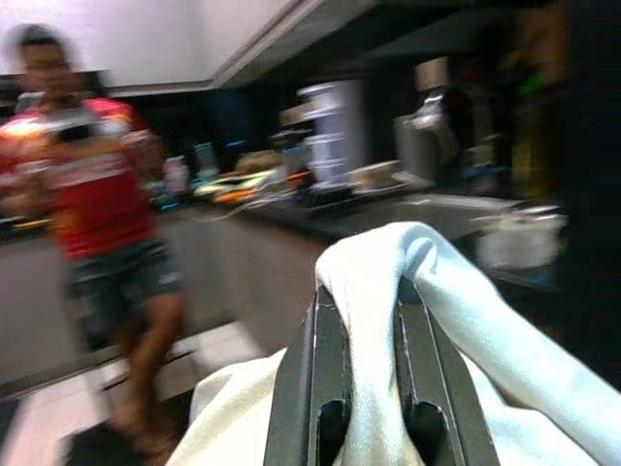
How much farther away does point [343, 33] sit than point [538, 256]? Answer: 77.0 centimetres
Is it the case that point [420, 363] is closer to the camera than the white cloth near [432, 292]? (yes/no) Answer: yes
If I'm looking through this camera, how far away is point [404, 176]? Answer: 114.5 centimetres
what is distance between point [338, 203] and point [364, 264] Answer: 92.4 centimetres
